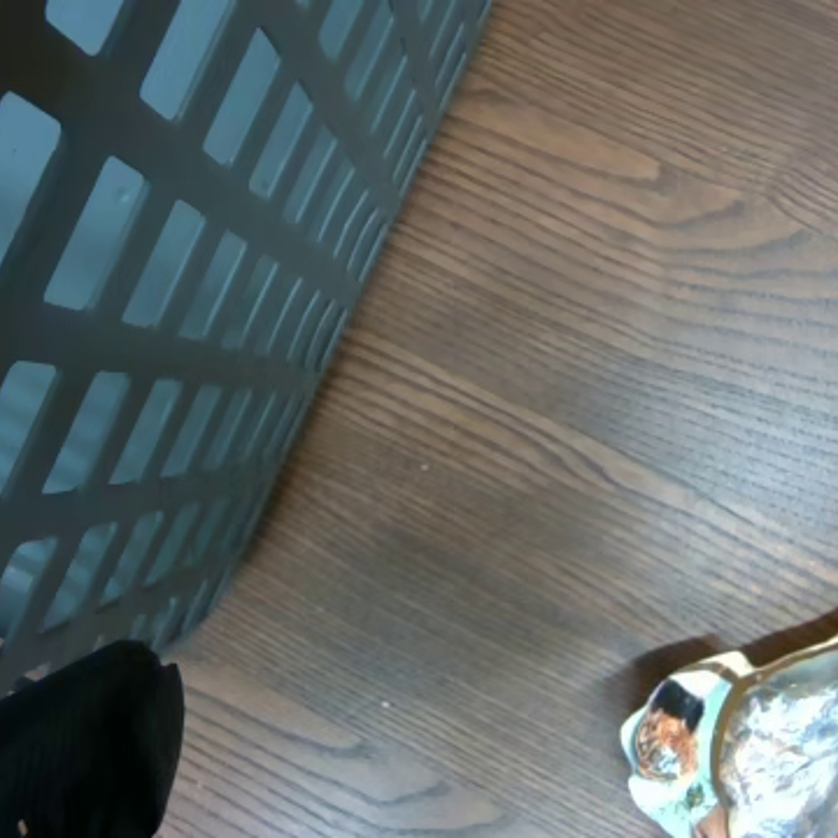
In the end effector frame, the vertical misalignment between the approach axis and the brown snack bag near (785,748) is 17.8 cm down.
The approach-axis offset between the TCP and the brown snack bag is 14.2 cm.
